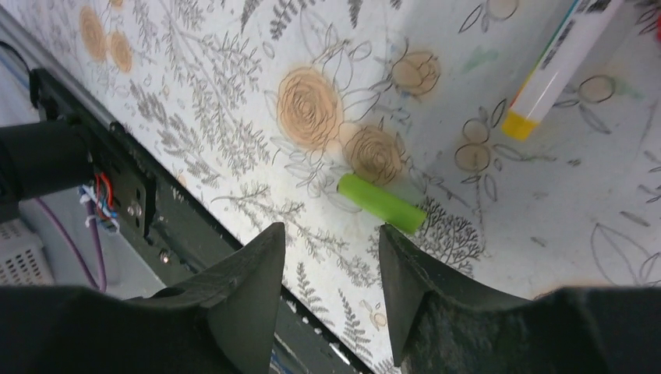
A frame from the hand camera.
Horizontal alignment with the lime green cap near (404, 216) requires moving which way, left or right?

Right, judging by the image.

